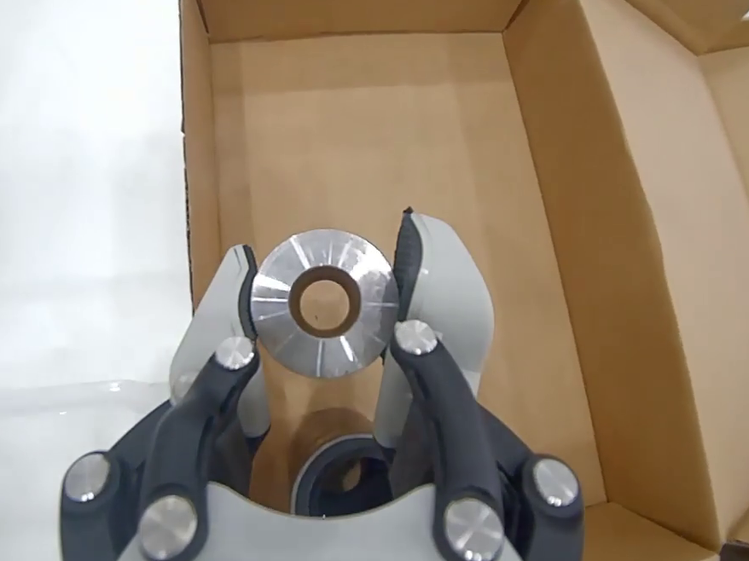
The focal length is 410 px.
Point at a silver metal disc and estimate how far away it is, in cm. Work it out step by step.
Position in the image: (355, 338)
Opposite edges: (325, 229), (325, 378)
Size in the image = 378 - 229 = 149 px
Actual size ≈ 4.0 cm
Depth = focal length * actual size / size in the image = 410 * 4.0 / 149 = 11.0 cm
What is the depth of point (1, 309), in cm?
21.5
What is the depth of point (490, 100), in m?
0.264
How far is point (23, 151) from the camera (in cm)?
23.6
